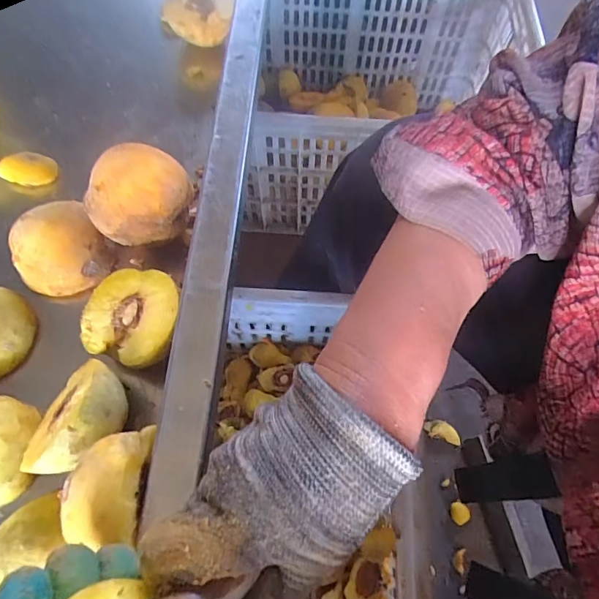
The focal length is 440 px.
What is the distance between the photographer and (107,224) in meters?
0.283

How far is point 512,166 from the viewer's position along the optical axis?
8.17 inches

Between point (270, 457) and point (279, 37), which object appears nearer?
point (270, 457)

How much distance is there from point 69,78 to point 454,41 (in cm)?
69.2

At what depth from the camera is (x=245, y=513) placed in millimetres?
161

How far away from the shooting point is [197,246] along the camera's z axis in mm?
272

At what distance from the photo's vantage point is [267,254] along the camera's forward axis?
2.504ft

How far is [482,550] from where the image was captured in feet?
1.963

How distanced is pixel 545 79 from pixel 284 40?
0.736 meters

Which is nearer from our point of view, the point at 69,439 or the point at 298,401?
the point at 298,401

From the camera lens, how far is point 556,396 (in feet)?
0.838

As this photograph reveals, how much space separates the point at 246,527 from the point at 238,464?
24mm

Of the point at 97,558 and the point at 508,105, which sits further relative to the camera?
the point at 508,105

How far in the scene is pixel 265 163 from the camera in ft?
2.136

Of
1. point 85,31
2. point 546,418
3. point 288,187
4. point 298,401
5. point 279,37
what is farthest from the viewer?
point 279,37

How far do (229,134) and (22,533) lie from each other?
0.264 m

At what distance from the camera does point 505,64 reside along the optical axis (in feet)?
0.758

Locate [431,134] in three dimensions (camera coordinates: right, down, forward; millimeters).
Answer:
(67, -84, 220)

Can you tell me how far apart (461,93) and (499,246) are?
2.743 feet

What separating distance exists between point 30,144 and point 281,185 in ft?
1.252

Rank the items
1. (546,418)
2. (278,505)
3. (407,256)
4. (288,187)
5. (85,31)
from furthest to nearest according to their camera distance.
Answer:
1. (288,187)
2. (85,31)
3. (546,418)
4. (407,256)
5. (278,505)

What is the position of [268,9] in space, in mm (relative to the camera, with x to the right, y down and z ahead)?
(-54, -513, 774)

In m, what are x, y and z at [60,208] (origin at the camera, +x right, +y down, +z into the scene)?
(-0.161, -0.062, 0.300)
